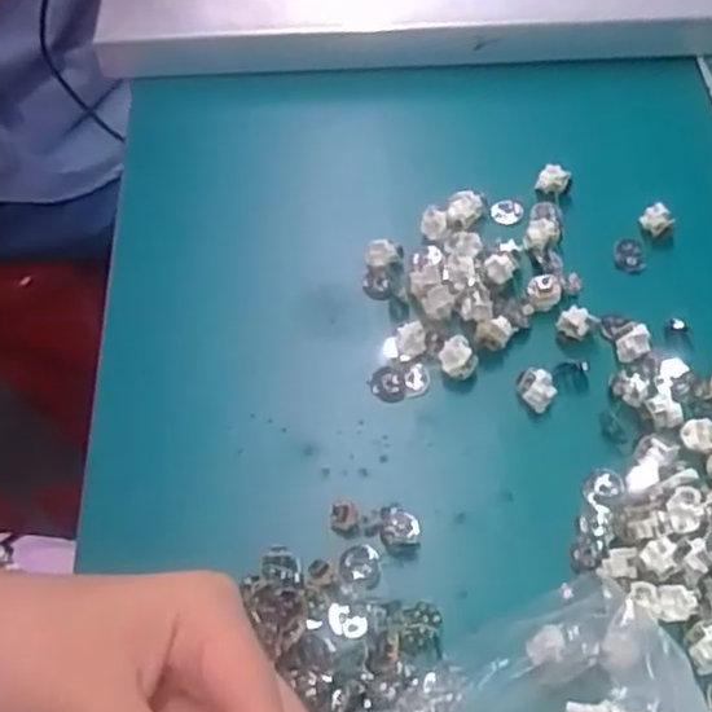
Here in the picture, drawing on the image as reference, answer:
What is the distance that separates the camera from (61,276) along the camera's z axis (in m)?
0.775

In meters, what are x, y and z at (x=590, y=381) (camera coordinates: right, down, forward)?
(0.101, 0.011, 0.371)

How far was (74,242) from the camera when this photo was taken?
71.1cm

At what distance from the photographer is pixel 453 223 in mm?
400

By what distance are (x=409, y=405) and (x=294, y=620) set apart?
0.103 m

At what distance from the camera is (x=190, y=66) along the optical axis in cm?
47.1

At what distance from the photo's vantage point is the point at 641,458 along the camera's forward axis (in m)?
0.341

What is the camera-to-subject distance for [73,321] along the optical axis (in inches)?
31.45

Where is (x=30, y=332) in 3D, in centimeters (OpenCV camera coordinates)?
(-29.6, -2.2, 79.8)

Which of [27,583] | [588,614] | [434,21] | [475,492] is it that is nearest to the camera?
[27,583]

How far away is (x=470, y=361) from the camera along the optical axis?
365 mm

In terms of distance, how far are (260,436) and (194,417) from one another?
0.102ft

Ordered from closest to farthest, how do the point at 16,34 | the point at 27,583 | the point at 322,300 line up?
the point at 27,583 < the point at 322,300 < the point at 16,34

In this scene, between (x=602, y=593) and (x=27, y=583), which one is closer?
(x=27, y=583)

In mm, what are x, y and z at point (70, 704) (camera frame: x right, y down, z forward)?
(-71, 87, 218)

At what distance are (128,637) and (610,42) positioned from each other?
0.384 meters

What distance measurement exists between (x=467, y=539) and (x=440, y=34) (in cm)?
27.0

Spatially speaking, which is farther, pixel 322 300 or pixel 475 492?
pixel 322 300

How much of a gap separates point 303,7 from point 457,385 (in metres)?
0.228

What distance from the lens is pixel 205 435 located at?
36.2 cm

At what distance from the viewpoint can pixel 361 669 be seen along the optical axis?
0.977 ft

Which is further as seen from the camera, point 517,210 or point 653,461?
point 517,210
